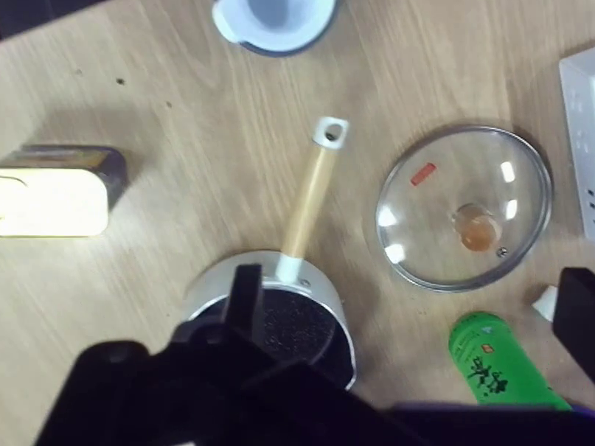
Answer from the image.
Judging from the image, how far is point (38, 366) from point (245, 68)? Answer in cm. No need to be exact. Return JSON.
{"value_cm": 37}
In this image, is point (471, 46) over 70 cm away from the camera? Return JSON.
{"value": false}
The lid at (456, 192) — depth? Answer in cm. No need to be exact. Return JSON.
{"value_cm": 52}
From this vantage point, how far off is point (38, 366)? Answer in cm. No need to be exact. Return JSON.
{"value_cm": 57}
